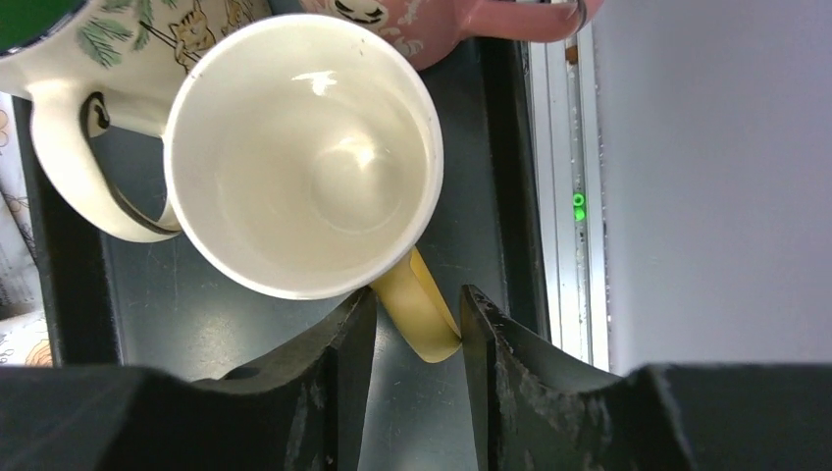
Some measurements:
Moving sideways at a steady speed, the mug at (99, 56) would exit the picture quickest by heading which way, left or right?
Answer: left
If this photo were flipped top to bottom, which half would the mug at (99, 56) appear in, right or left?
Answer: left
